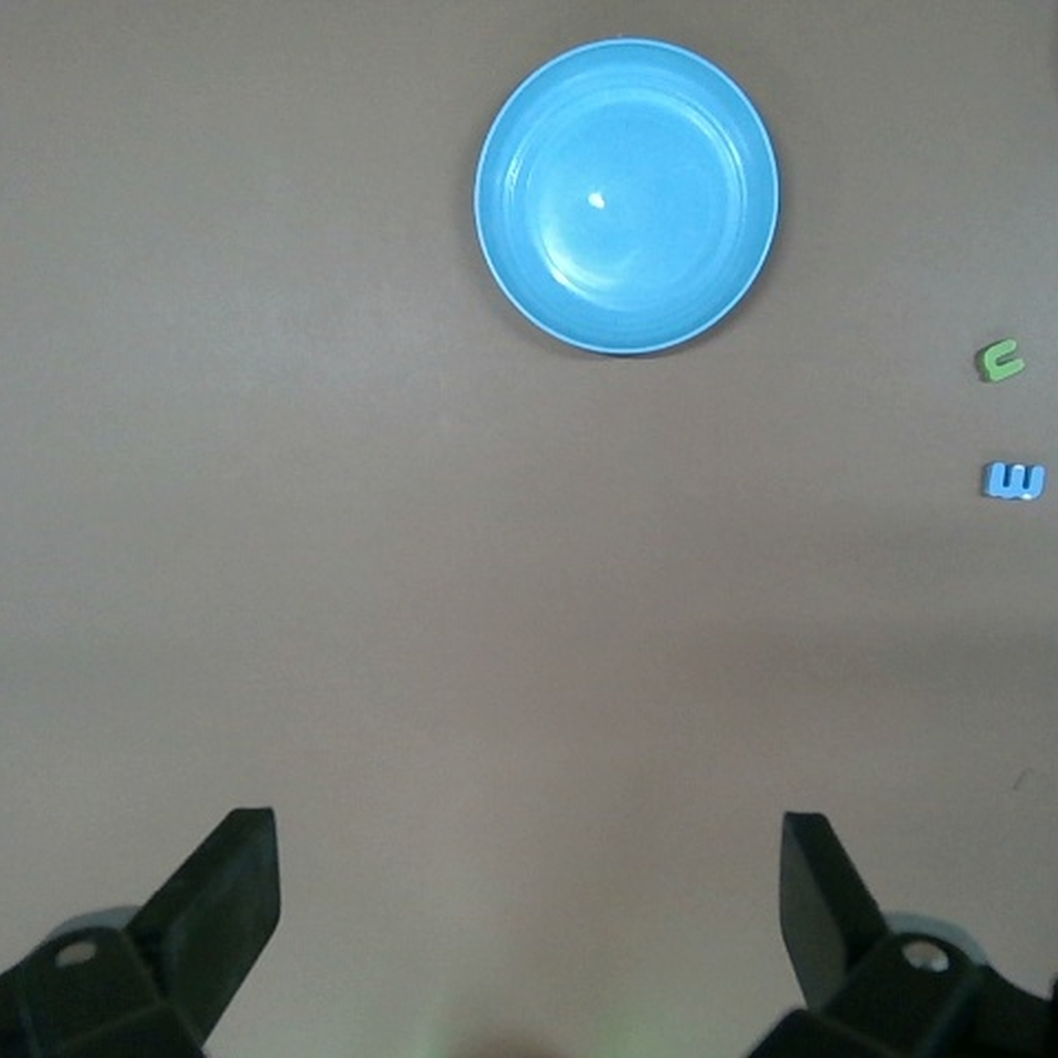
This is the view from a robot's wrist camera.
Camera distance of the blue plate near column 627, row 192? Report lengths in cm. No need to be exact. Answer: 58
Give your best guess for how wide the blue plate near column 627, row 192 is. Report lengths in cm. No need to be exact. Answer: 20
